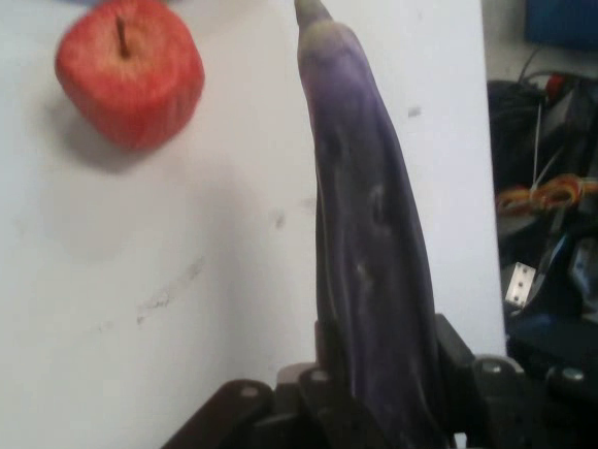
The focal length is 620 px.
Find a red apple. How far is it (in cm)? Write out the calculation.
Position in the image: (129, 69)
Edges: (80, 111), (188, 30)
Apparent size = sqrt((188 - 80)**2 + (111 - 30)**2) = 135 px
Actual size ~ 6.8 cm
Depth = focal length * actual size / apparent size = 620 * 6.8 / 135 = 31.2 cm
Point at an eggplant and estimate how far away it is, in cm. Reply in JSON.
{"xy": [367, 268], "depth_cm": 16.3}
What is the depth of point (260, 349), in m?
0.339
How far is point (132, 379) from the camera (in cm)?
33.0
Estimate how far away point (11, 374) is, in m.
0.326
